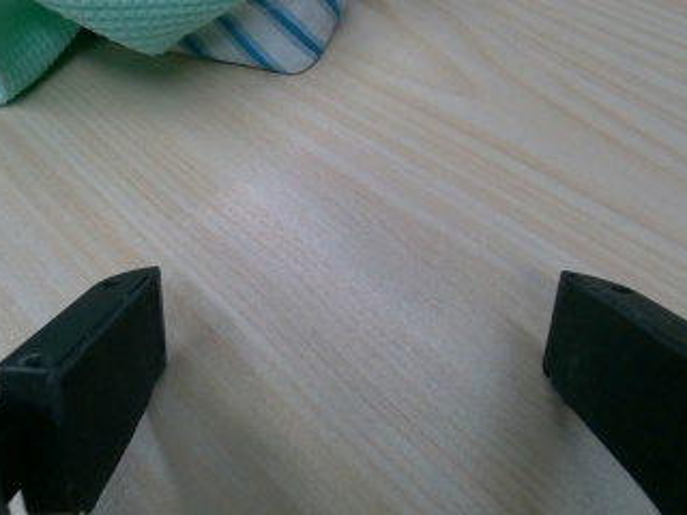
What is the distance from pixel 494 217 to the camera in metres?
0.124

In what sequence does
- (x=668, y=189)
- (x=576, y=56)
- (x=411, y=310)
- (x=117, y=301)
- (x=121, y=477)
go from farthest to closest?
(x=576, y=56), (x=668, y=189), (x=411, y=310), (x=121, y=477), (x=117, y=301)

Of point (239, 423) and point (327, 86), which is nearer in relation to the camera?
point (239, 423)

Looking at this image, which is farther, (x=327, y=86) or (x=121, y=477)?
(x=327, y=86)

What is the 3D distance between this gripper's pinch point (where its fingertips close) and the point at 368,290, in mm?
6

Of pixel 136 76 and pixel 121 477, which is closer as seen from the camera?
pixel 121 477

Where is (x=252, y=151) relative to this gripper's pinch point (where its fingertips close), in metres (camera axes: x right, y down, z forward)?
(-0.026, -0.036, 0.016)

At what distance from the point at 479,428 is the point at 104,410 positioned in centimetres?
7.2

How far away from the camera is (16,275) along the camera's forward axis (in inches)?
4.19

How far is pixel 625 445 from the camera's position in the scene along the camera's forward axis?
0.241 feet

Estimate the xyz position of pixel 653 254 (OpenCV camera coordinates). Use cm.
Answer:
(7.7, -0.1, 12.2)

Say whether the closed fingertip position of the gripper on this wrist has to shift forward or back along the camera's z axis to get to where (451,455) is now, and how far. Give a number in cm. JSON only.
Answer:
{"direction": "back", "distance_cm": 1.7}

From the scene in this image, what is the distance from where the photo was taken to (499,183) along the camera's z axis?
0.424 ft

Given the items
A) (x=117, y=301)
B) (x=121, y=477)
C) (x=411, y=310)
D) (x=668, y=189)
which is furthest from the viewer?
(x=668, y=189)

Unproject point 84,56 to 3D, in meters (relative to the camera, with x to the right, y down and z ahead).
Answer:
(-0.084, -0.065, 0.144)

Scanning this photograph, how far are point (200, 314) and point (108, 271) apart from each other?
2.6 cm

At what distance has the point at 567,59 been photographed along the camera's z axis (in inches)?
6.11

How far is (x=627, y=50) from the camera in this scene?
0.520ft

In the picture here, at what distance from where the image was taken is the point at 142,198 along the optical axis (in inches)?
4.70

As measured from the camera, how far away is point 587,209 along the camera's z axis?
127 millimetres

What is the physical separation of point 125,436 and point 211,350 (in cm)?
3.3

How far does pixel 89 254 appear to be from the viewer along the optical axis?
4.35 inches

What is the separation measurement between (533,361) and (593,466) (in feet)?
0.074

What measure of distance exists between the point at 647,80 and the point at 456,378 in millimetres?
119

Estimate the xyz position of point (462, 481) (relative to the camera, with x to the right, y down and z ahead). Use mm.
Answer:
(23, 44, 93)

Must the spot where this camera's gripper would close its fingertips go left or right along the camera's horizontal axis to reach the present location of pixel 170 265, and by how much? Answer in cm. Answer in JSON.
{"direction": "left", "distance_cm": 4.2}

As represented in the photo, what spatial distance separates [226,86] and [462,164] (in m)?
0.074
